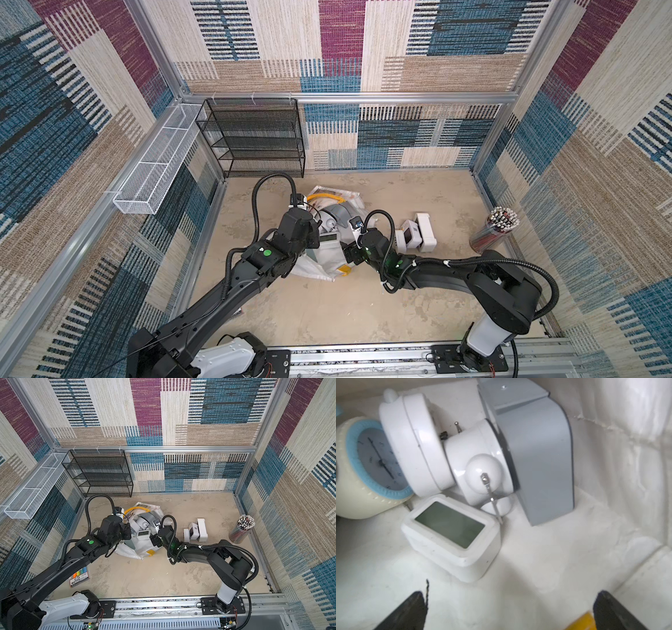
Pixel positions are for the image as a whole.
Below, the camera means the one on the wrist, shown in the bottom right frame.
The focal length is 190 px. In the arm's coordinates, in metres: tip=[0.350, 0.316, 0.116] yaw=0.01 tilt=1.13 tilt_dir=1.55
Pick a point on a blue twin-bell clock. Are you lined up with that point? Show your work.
Blue twin-bell clock: at (357, 463)
Where the gripper would land if lowered vertically: (506, 624)
Gap right in the image ≈ -0.129 m
Gap up in the image ≈ 0.098 m
Image right, in the arm's axes = (cos(yaw), sin(yaw)) = (cos(0.01), sin(0.01)) = (1.000, 0.010)
Image up, in the arm's axes = (-sin(yaw), cos(yaw)) = (-0.010, 1.000)
Move = gap right · image right + gap up · image up = -0.129 · (1.000, 0.010) + 0.098 · (-0.010, 1.000) = (-0.130, 0.097) m
New position = tip + move = (0.350, 0.316) + (-0.130, 0.097) = (0.220, 0.413) m
Length of the move = √((-0.130)² + 0.097²) = 0.162 m
Lined up (within 0.02 m)? 0.162 ≥ 0.02, so no
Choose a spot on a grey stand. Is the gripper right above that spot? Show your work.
Grey stand: at (533, 452)
Where the gripper would land if lowered vertically: (506, 624)
Gap right in the image ≈ 0.013 m
Gap up in the image ≈ 0.086 m
Image right, in the arm's axes = (cos(yaw), sin(yaw)) = (cos(0.01), sin(0.01)) = (1.000, 0.010)
Image up, in the arm's axes = (-sin(yaw), cos(yaw)) = (-0.010, 1.000)
Move = gap right · image right + gap up · image up = 0.013 · (1.000, 0.010) + 0.086 · (-0.010, 1.000) = (0.012, 0.086) m
New position = tip + move = (0.350, 0.316) + (0.012, 0.086) = (0.362, 0.402) m
Length of the move = √(0.012² + 0.086²) = 0.087 m
Lined up (within 0.02 m)? 0.087 ≥ 0.02, so no
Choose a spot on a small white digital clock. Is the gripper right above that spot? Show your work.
Small white digital clock: at (451, 537)
Where the gripper would land if lowered vertically: (506, 624)
Gap right in the image ≈ -0.050 m
Gap up in the image ≈ 0.058 m
Image right, in the arm's axes = (cos(yaw), sin(yaw)) = (cos(0.01), sin(0.01)) = (1.000, 0.010)
Image up, in the arm's axes = (-sin(yaw), cos(yaw)) = (-0.010, 1.000)
Move = gap right · image right + gap up · image up = -0.050 · (1.000, 0.010) + 0.058 · (-0.010, 1.000) = (-0.051, 0.058) m
New position = tip + move = (0.350, 0.316) + (-0.051, 0.058) = (0.299, 0.374) m
Length of the move = √((-0.051)² + 0.058²) = 0.077 m
Lined up (within 0.02 m)? 0.077 ≥ 0.02, so no
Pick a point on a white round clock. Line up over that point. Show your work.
White round clock: at (417, 443)
Where the gripper would land if lowered vertically: (506, 624)
Gap right in the image ≈ -0.081 m
Gap up in the image ≈ 0.114 m
Image right, in the arm's axes = (cos(yaw), sin(yaw)) = (cos(0.01), sin(0.01)) = (1.000, 0.010)
Image up, in the arm's axes = (-sin(yaw), cos(yaw)) = (-0.010, 1.000)
Move = gap right · image right + gap up · image up = -0.081 · (1.000, 0.010) + 0.114 · (-0.010, 1.000) = (-0.082, 0.113) m
New position = tip + move = (0.350, 0.316) + (-0.082, 0.113) = (0.268, 0.429) m
Length of the move = √((-0.082)² + 0.113²) = 0.140 m
Lined up before moving (within 0.02 m)? 0.140 ≥ 0.02, so no
